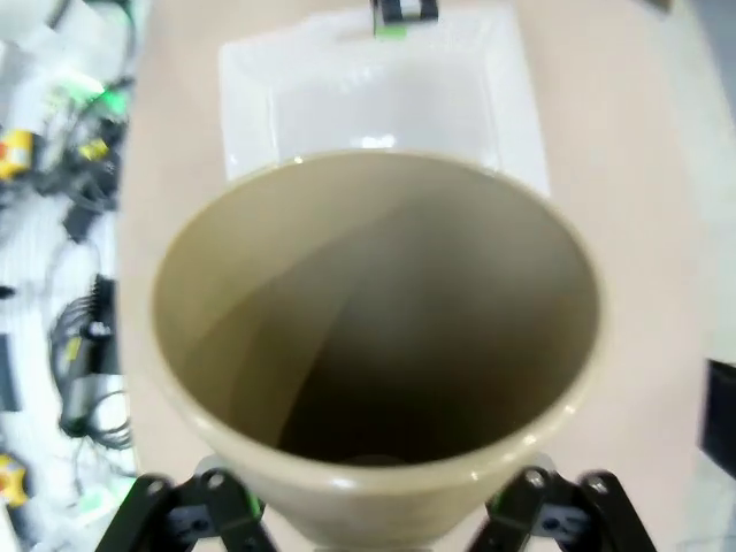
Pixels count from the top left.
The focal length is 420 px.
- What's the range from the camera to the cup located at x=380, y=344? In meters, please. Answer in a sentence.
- I'd say 0.155 m.
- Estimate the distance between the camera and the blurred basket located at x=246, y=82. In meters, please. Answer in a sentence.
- It's roughly 0.368 m from the lens.
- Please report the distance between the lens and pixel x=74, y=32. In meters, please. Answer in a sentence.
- It's roughly 0.406 m from the lens.
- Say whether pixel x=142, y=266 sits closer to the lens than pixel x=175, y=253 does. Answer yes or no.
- No
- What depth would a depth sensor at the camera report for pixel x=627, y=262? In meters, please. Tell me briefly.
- Close to 0.329 m.
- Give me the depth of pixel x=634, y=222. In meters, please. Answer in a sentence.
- That's 0.329 m.
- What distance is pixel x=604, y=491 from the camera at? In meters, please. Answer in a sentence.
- Its depth is about 0.083 m.
